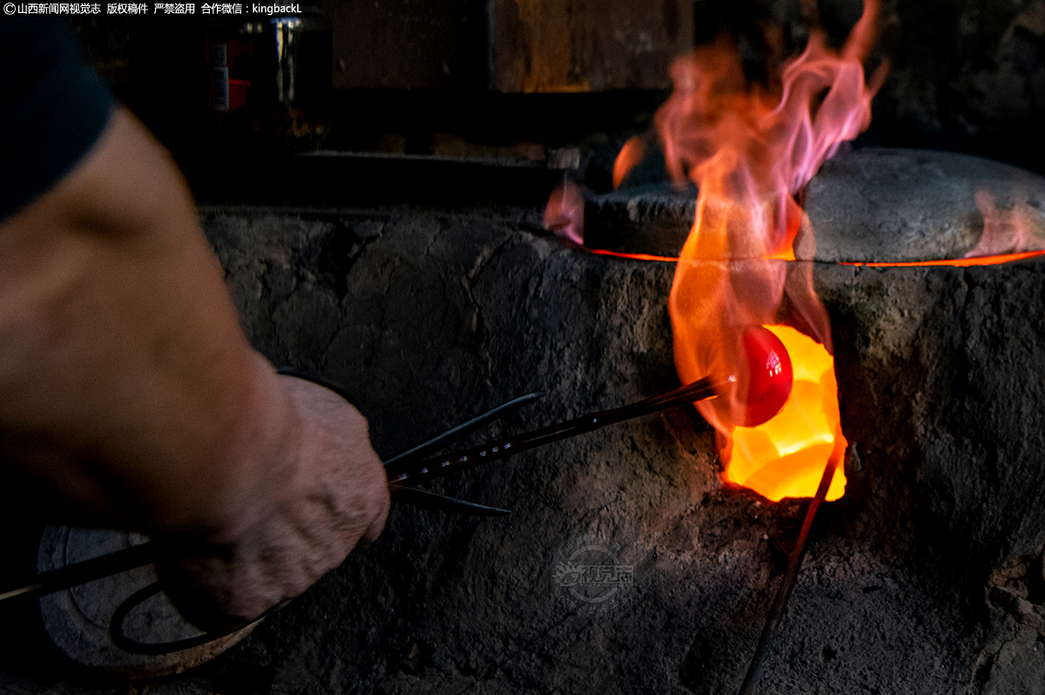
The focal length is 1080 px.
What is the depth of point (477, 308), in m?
0.801
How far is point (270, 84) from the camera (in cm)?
85.5
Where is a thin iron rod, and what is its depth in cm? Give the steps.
Position in the image: (549, 435)
Edges: (388, 482), (715, 385)
Apparent size = √((715 - 388)² + (482 - 385)²) = 341 px
Actual size ≈ 20.0 cm
Depth = focal length · actual size / apparent size = 1080 · 20.0 / 341 = 63.3 cm
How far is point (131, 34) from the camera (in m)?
0.952
